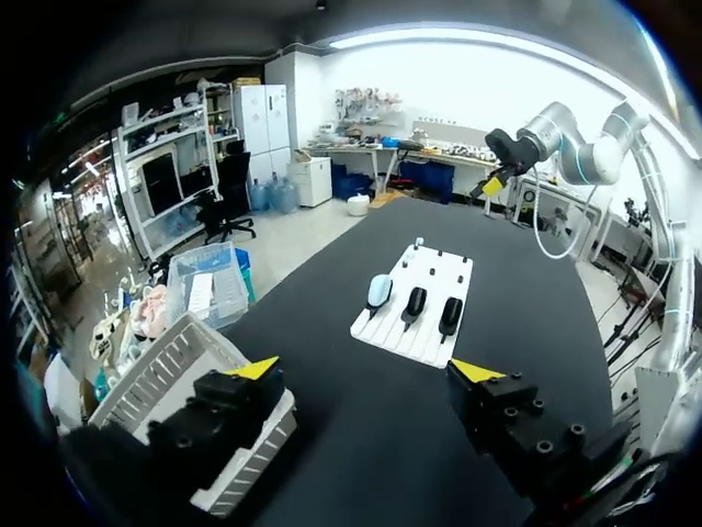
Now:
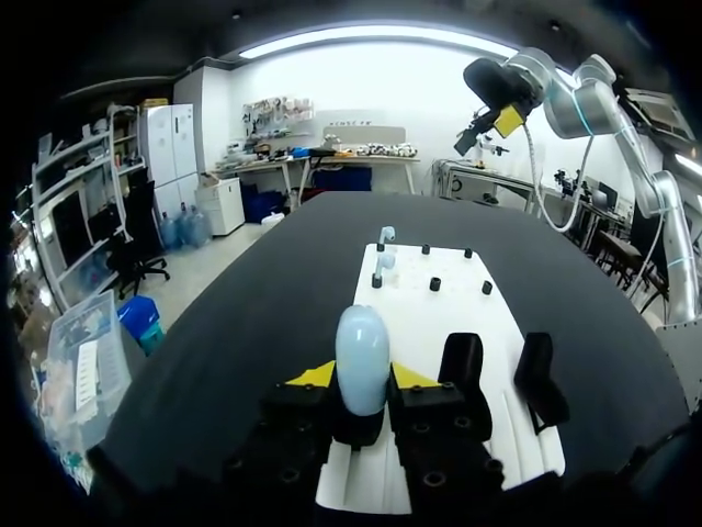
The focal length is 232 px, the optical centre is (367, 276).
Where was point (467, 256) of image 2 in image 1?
[464, 261]
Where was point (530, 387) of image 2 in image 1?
[442, 319]
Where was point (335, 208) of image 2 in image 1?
[402, 213]
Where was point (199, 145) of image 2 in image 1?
[292, 122]
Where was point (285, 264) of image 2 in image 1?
[363, 247]
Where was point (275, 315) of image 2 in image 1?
[354, 271]
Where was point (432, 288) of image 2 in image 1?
[430, 273]
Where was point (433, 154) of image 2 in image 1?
hidden
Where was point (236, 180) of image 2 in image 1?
[327, 160]
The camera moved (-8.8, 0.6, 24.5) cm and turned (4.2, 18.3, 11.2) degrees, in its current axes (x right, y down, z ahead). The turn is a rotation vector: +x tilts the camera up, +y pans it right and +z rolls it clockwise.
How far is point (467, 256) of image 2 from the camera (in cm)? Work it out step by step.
In image 1: (464, 261)
Lens distortion: too large to triangulate
Depth by eye ≈ 29.2 cm
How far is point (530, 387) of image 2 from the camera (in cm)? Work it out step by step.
In image 1: (442, 319)
Lens distortion: too large to triangulate
Depth by eye ≈ 11.0 cm
